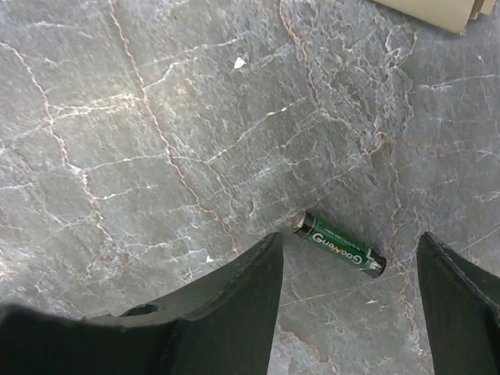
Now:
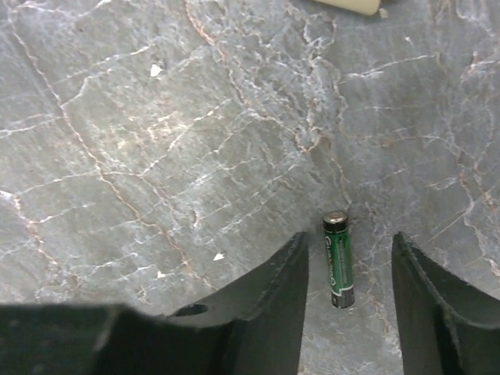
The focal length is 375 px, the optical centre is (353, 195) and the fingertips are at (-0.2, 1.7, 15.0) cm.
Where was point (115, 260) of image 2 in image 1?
[168, 242]
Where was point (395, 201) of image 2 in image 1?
[441, 209]
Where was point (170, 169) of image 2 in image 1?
[237, 159]
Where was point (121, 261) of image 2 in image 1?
[174, 243]
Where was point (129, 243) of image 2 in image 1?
[184, 226]
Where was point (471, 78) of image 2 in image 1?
out of view
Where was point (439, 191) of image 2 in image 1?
[483, 203]
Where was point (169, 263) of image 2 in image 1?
[220, 249]
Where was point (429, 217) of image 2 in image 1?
[469, 226]
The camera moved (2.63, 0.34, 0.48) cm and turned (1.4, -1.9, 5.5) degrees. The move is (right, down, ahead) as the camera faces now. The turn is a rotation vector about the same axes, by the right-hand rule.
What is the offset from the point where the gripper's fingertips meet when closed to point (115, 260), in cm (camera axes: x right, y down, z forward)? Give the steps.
Match in image 1: (168, 242)
Lens distortion: small
Without the rotation = (168, 242) rotated by (-1.4, 1.9, -5.5) degrees = (188, 267)
Shift in x = 188 - 115 = 73 px
Pixels from centre = 188 - 353 = -165 px
Depth = (focal length × move right - pixels from centre × move ahead) / shift = (375 × 2.63 - (-165) × 0.48) / 73 = (986.25 - (-79.2)) / 73 = 1065.45 / 73 = 14.6 cm
Right of the camera = (x - centre x) × depth / focal length = (115 - 353) × 14.6 / 375 = -9.3 cm
Down from the camera = (y - centre y) × depth / focal length = (260 - 195) × 14.6 / 375 = 2.5 cm
Offset = (right, down, depth) - fingertips = (-9.3, 2.5, 14.6) - (-0.2, 1.7, 15.0) = (-9.1, 0.8, -0.4) cm
Between the fingers? no
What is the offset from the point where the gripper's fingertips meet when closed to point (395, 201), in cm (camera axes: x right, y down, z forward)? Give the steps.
Match in image 1: (441, 209)
Lens distortion: small
Without the rotation = (441, 209) rotated by (-1.4, 1.9, -5.5) degrees = (456, 209)
Shift in x = 456 - 395 = 61 px
Pixels from centre = 456 - 353 = 103 px
Depth = (focal length × move right - pixels from centre × move ahead) / shift = (375 × 2.63 - 103 × 0.48) / 61 = (986.25 - 49.44) / 61 = 936.81 / 61 = 15.4 cm
Right of the camera = (x - centre x) × depth / focal length = (395 - 353) × 15.4 / 375 = 1.7 cm
Down from the camera = (y - centre y) × depth / focal length = (201 - 195) × 15.4 / 375 = 0.2 cm
Offset = (right, down, depth) - fingertips = (1.7, 0.2, 15.4) - (-0.2, 1.7, 15.0) = (1.9, -1.5, 0.4) cm
Between the fingers? maybe
